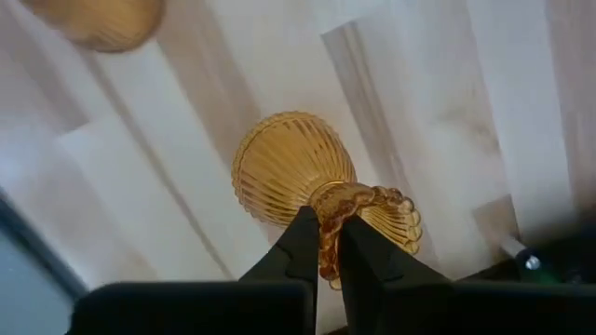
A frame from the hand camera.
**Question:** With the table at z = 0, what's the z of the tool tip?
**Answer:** 10.1 cm

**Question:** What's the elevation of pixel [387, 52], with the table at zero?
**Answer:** 0.0 cm

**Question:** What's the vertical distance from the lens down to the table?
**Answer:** 19.7 cm

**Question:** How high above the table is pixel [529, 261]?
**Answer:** 2.9 cm

